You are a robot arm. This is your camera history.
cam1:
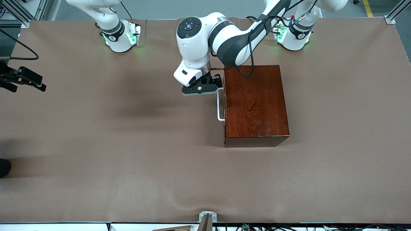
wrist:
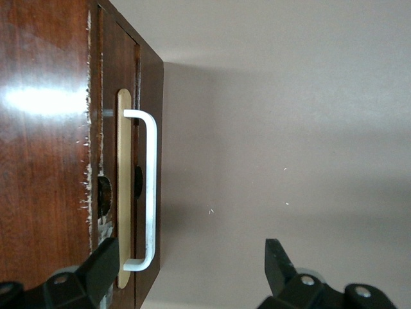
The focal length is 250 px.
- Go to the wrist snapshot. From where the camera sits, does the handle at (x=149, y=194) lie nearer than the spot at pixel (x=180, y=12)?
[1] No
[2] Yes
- [2]
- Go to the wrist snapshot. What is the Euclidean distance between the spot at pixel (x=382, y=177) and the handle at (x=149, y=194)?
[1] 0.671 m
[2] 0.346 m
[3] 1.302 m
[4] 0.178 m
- [2]
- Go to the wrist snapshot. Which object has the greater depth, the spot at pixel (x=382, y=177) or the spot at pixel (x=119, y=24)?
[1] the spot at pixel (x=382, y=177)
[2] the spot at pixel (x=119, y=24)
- [1]
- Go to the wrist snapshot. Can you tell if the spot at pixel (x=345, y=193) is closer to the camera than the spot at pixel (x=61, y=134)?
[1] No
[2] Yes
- [1]
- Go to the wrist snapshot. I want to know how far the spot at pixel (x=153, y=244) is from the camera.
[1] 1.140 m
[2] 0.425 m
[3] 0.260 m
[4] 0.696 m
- [3]
